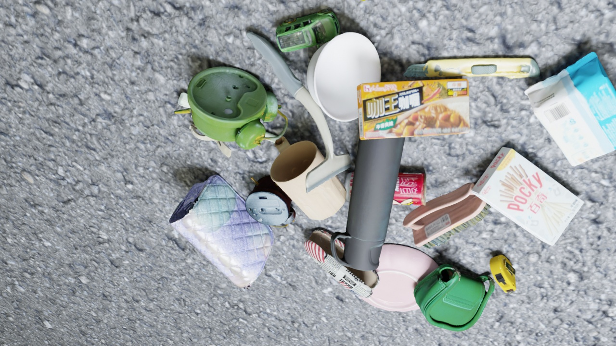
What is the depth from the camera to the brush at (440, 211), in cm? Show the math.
Edge pixels: (414, 243), (485, 202)
True size across the line of sight ≈ 13.7 cm
Size in the image = √((485 − 414)² + (243 − 202)²) = 82 px
Focal length ≈ 440 px
Depth = focal length × true size / size in the image = 440 × 13.7 / 82 = 73.5 cm
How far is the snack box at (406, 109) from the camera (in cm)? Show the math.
Edge pixels: (358, 111), (468, 105)
True size across the line of sight ≈ 15.1 cm
Size in the image = √((468 − 358)² + (111 − 105)²) = 110 px
Depth = focal length × true size / size in the image = 440 × 15.1 / 110 = 60.4 cm
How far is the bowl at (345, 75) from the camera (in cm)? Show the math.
Edge pixels: (344, 32), (344, 121)
True size across the line of sight ≈ 12.5 cm
Size in the image = 121 − 32 = 89 px
Depth = focal length × true size / size in the image = 440 × 12.5 / 89 = 61.8 cm
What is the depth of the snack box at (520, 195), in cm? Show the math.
Edge pixels: (487, 167), (568, 225)
True size across the line of sight ≈ 15.3 cm
Size in the image = √((568 − 487)² + (225 − 167)²) = 100 px
Depth = focal length × true size / size in the image = 440 × 15.3 / 100 = 67.3 cm
